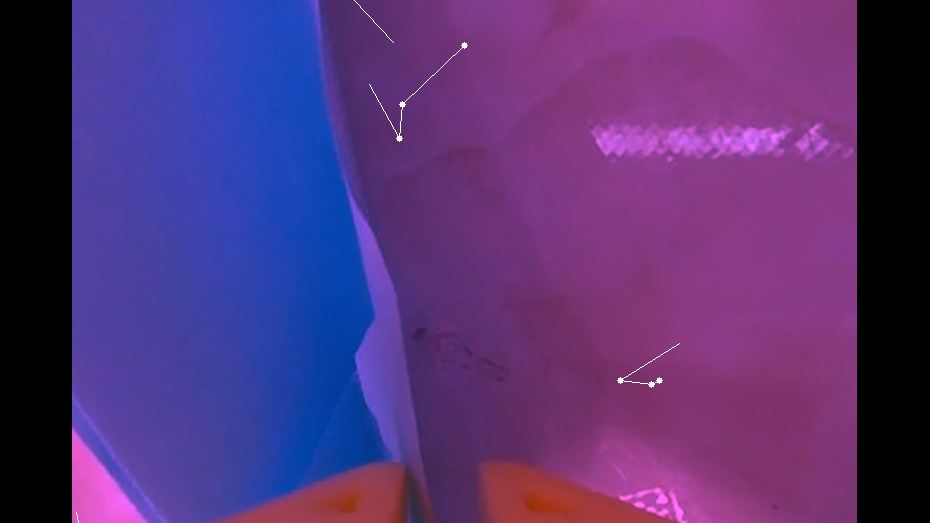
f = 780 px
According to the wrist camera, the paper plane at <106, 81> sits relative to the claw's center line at 50 millimeters up.
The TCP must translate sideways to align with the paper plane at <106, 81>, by 34 millimeters left.
